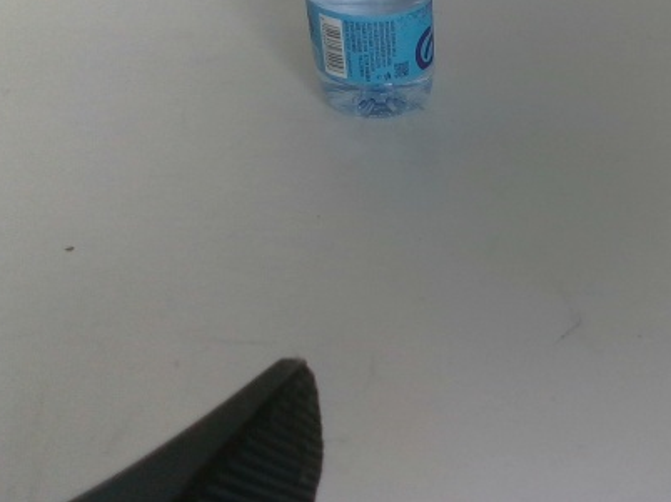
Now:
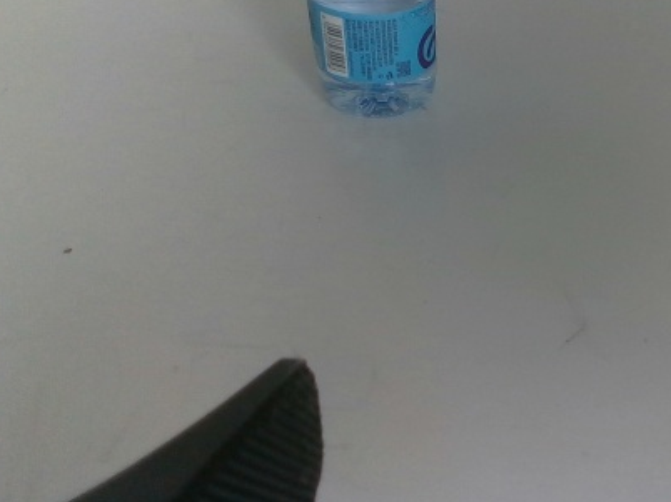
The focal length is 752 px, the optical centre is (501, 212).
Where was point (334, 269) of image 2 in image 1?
[333, 267]
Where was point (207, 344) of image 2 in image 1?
[208, 340]
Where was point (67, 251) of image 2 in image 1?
[69, 249]
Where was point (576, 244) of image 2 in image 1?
[572, 242]
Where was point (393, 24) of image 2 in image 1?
[391, 25]
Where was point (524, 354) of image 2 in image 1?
[521, 350]
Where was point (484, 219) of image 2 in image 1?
[482, 218]
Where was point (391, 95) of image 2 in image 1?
[389, 96]
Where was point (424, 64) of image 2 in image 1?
[422, 65]
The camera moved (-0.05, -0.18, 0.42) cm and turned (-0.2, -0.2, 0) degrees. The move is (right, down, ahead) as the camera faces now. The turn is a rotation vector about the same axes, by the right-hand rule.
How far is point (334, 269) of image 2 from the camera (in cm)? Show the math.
In image 1: (333, 267)
Lens distortion: small
Without the rotation = (333, 267) rotated by (0.2, 0.2, 0) degrees = (336, 264)
Shift in y = 264 − 269 = -5 px, too small to triangulate
Depth ≈ 32.2 cm
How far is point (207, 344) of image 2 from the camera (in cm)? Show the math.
In image 1: (208, 340)
Lens distortion: small
Without the rotation = (208, 340) rotated by (0.2, 0.2, 0) degrees = (211, 337)
Shift in y = 337 − 344 = -7 px, too small to triangulate
Depth ≈ 28.5 cm
